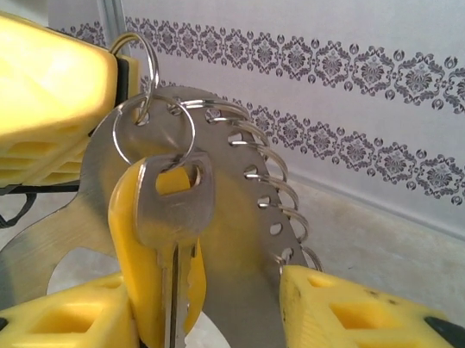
> Sorting detections by x descending, would the yellow tag @ <141, 273> come before or after an object sitting exactly at the image centre? Format: JSON
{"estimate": "after"}
> To set a cup down as far from the yellow tag @ <141, 273> as possible, which side of the image should it go on, right or left? Format: JSON
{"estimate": "right"}
